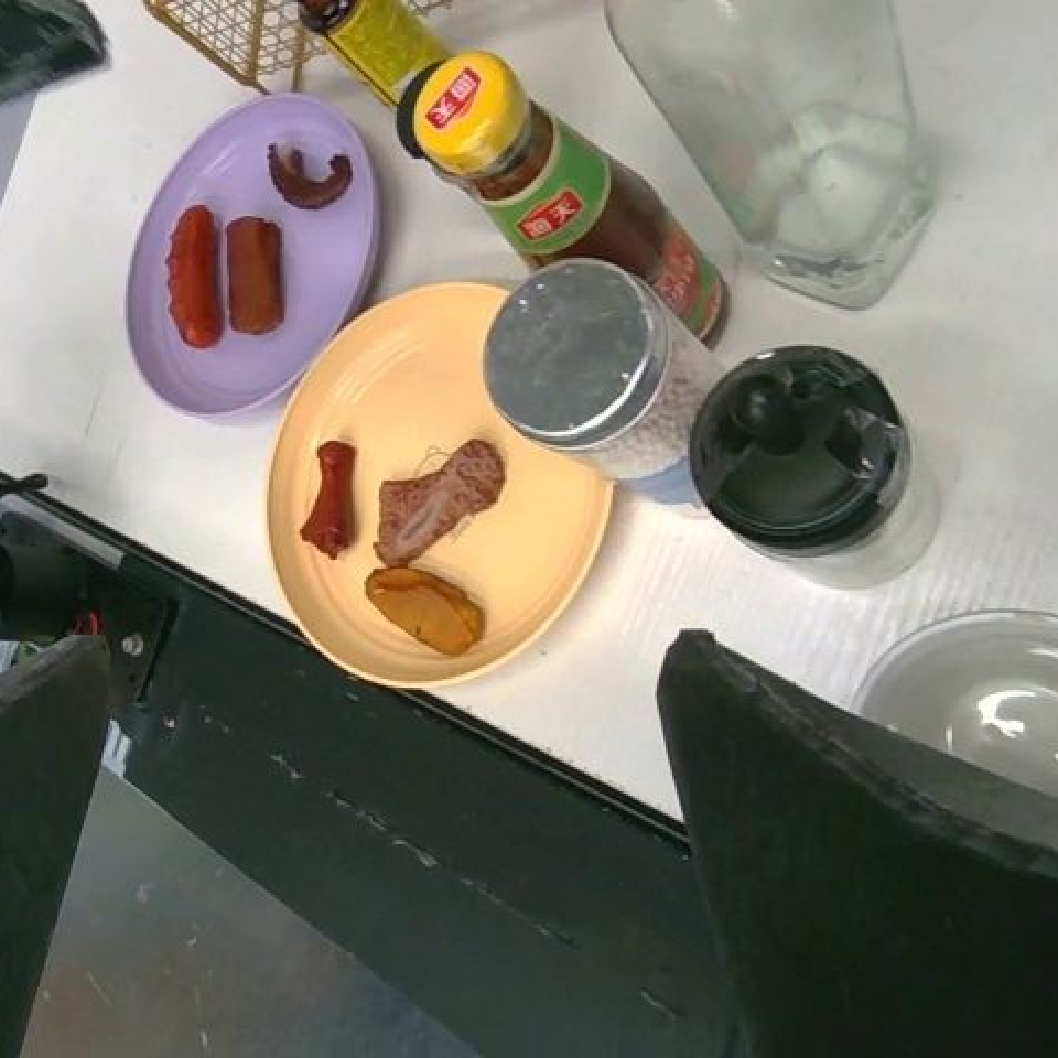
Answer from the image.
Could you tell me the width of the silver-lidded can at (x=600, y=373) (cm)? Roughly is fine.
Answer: About 7 centimeters
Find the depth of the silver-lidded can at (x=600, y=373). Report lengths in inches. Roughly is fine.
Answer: About 11 inches
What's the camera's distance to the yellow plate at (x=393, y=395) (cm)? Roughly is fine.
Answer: About 51 centimeters
